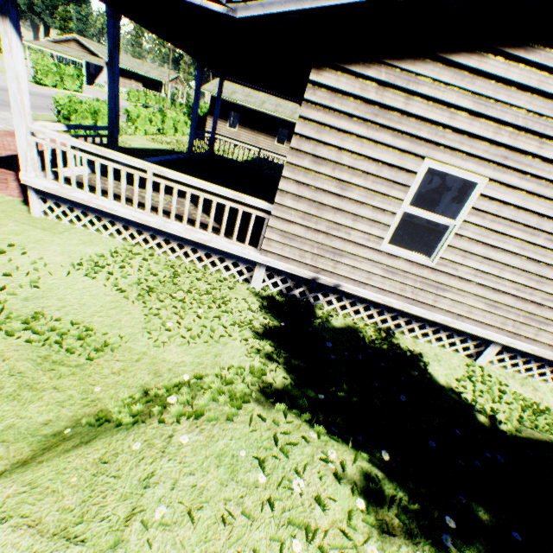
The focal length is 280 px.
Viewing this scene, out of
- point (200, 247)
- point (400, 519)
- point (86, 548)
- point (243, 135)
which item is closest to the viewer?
point (86, 548)

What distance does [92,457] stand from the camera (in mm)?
2105

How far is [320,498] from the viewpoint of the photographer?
2.18 metres

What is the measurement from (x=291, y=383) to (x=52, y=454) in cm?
265

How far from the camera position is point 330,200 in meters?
4.83

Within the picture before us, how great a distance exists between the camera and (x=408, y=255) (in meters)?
5.03

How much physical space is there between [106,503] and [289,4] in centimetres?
527

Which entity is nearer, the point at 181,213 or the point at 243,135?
the point at 181,213

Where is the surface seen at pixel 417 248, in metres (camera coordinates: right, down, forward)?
(5.05, -1.00, 9.88)

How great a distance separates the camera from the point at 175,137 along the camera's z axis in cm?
2586

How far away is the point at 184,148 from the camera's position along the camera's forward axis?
20281 mm

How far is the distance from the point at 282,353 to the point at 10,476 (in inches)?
125

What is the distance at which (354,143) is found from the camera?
14.4 ft

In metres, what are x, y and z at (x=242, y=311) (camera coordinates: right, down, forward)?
(-0.63, 0.64, 5.09)

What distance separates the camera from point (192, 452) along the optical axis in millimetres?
2309

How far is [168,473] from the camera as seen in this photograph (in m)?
2.14

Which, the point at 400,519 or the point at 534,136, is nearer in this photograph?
the point at 400,519

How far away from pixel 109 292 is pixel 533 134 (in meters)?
6.87

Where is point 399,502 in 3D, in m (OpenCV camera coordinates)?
(1.05, 1.92, 2.35)

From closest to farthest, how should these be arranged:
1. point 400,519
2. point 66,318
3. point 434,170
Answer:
point 400,519, point 66,318, point 434,170

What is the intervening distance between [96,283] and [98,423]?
2.80 meters

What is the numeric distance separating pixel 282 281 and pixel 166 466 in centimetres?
464

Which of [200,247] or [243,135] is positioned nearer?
[200,247]
